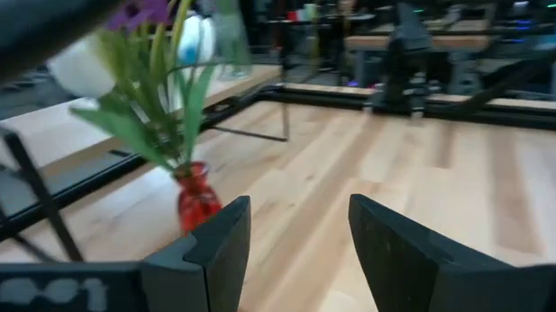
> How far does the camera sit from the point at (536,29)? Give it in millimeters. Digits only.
1641
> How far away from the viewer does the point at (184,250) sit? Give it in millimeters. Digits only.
65
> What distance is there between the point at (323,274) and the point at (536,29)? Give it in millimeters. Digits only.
2116
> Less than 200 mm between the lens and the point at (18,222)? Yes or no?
No
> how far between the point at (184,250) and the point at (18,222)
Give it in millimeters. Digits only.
468
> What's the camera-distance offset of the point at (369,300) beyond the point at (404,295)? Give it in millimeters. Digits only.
198
